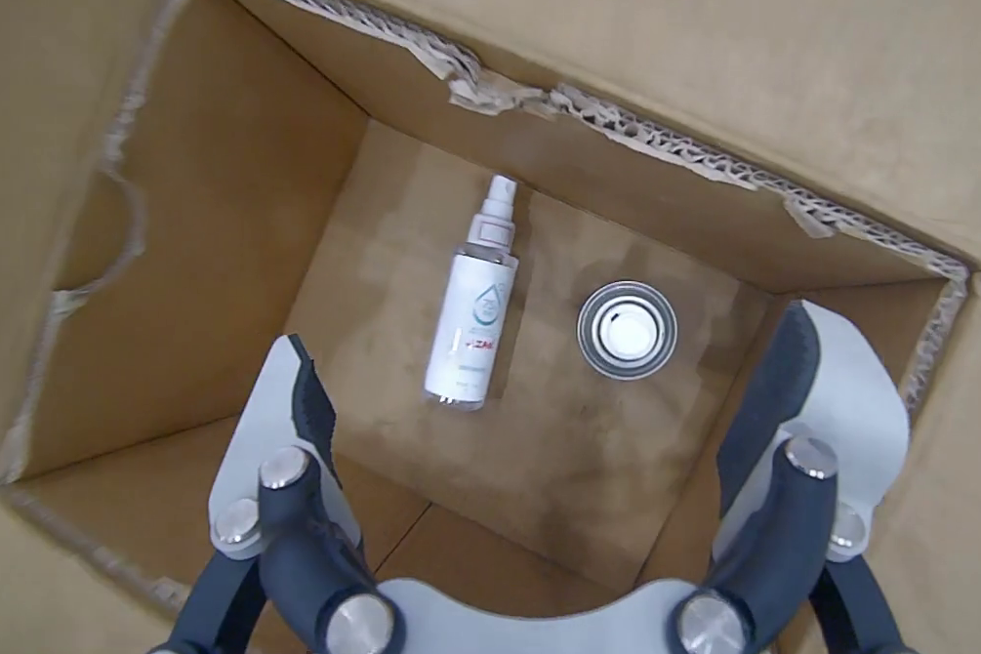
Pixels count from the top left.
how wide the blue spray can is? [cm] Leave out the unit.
6.0
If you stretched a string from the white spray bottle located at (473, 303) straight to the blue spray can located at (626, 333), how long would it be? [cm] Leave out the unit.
9.2
